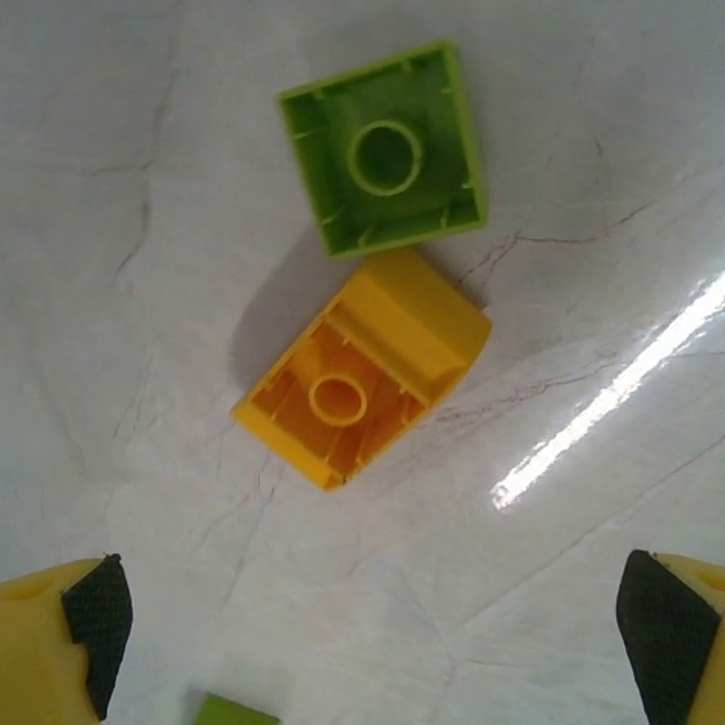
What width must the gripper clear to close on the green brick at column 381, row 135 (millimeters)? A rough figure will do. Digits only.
31

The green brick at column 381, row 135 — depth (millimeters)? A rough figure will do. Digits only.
111

